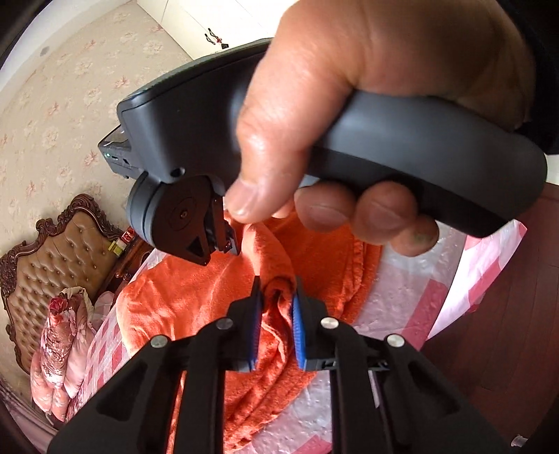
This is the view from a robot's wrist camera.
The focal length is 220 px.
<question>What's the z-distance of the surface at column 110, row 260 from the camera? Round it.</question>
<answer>103 centimetres</answer>
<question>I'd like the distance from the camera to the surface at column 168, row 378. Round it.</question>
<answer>5 centimetres</answer>
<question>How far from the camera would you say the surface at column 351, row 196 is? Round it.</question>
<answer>7 centimetres</answer>
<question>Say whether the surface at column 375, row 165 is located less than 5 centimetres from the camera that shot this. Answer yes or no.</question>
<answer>no</answer>
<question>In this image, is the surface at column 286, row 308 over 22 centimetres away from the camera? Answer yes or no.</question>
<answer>no</answer>
